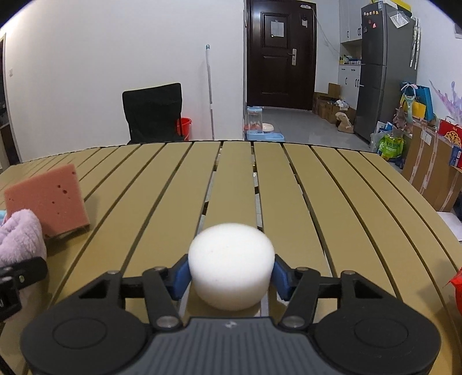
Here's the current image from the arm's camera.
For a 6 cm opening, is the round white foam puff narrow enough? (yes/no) yes
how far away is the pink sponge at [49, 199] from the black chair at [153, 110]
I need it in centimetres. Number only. 104.1
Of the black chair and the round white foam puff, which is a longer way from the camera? black chair
